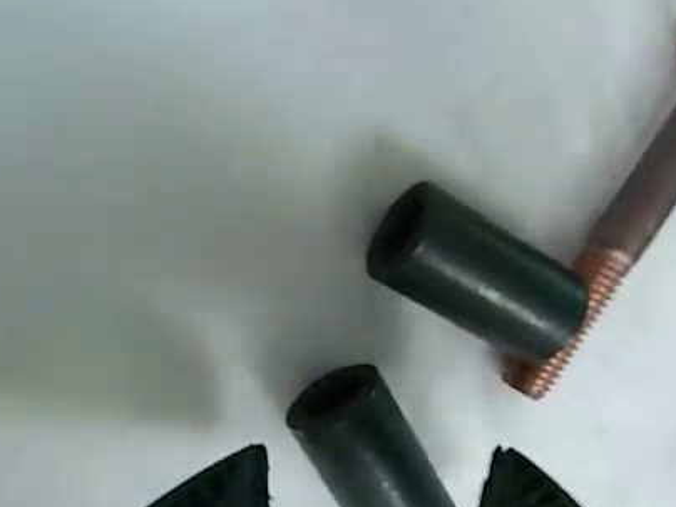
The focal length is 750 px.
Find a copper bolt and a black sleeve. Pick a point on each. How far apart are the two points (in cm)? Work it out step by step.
Copper bolt: pixel (671, 141), depth ≈ 14.9 cm
Black sleeve: pixel (382, 469), depth ≈ 13.8 cm
Difference in the image plane ≈ 8.6 cm
Depth difference = 14.9 − 13.8 = 1.1 cm
Straight-line distance = √(difference in the image plane² + depth difference²) = √(8.6² + 1.1²) = 8.7 cm
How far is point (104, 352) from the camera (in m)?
0.13
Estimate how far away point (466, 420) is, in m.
0.16
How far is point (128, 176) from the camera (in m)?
0.12
